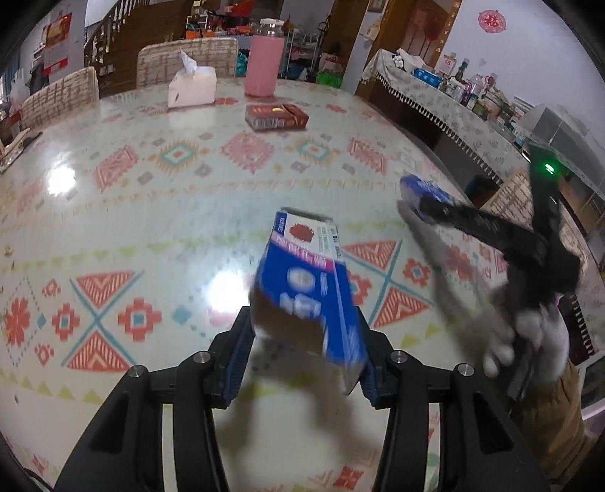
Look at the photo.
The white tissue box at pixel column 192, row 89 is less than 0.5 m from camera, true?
Yes
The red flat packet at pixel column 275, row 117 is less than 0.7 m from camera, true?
Yes
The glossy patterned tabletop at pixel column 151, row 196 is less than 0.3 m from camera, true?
Yes
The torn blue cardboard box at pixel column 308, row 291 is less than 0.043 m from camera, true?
No
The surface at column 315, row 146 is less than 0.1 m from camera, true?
No
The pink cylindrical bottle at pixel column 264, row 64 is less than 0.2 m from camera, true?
No
